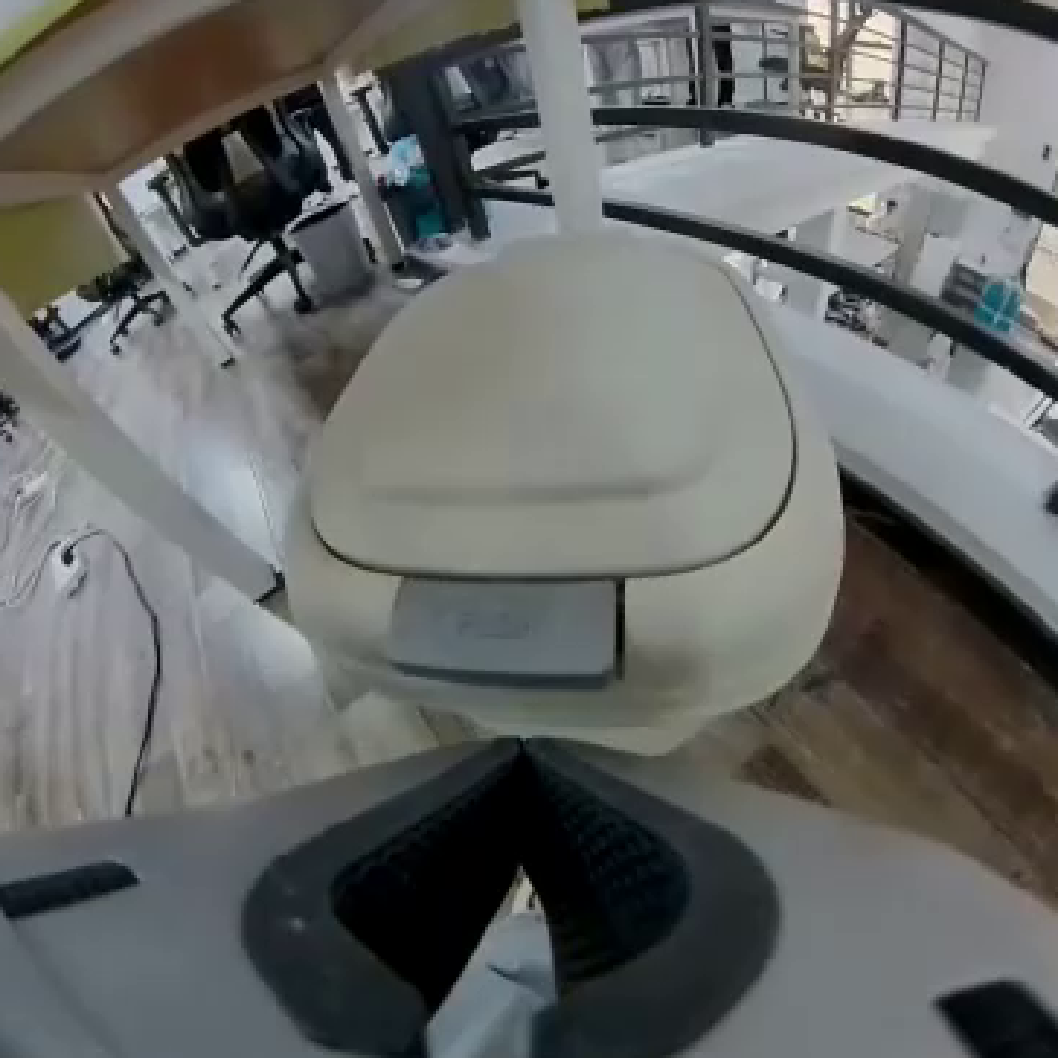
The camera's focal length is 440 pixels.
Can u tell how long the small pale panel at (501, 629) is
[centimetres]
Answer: Approximately 6.6 centimetres.
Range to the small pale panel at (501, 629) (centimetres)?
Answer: Approximately 11.6 centimetres.
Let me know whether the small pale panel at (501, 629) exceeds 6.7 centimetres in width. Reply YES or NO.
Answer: NO.
